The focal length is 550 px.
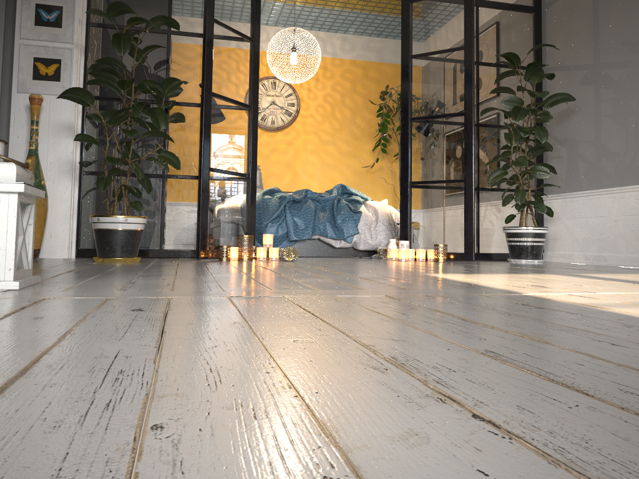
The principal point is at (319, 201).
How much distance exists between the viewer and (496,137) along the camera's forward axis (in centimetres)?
502

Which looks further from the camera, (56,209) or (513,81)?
(513,81)

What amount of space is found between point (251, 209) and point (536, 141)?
7.69 ft

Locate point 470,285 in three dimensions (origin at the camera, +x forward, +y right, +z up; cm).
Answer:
(212, 58, -32)

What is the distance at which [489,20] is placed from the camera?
16.7ft

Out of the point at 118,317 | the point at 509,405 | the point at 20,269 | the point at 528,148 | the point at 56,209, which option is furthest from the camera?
the point at 528,148

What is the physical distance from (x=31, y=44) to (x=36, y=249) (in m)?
1.49

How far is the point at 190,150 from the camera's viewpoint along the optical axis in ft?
14.3

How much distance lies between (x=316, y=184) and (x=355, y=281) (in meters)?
5.14

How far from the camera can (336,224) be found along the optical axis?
5.01 meters

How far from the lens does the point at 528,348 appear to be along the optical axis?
876mm

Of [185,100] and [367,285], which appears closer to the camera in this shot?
[367,285]

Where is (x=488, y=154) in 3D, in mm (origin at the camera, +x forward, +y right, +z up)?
(4991, 1531, 429)

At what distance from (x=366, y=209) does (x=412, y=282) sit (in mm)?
3257

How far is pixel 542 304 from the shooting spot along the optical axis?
1.52m

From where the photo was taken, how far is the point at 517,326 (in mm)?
1108

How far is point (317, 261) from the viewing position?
421 cm

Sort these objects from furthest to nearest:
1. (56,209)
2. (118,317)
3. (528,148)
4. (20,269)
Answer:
(528,148) > (56,209) > (20,269) > (118,317)

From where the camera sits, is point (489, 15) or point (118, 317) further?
point (489, 15)

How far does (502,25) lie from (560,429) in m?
5.17

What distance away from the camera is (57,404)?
56 centimetres

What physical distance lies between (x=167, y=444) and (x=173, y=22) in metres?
3.77

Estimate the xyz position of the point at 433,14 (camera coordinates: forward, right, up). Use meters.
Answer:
(4.73, 0.98, 1.61)
